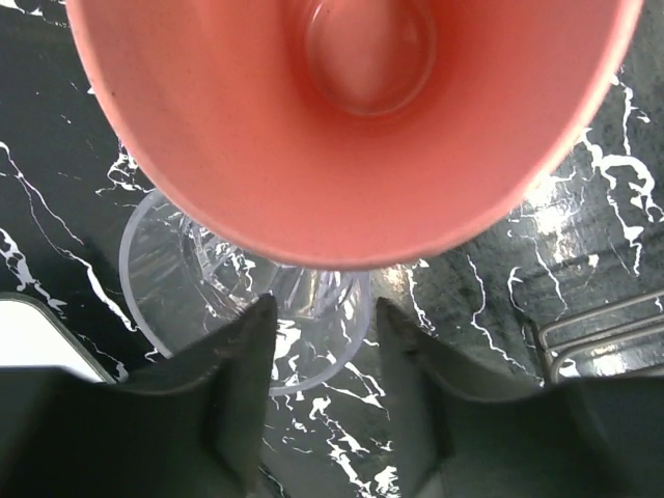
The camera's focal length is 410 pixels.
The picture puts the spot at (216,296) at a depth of 241mm.
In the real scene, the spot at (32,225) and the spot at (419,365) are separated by 250mm, point to point.
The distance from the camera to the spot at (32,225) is 237mm.
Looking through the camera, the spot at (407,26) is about 168mm away.
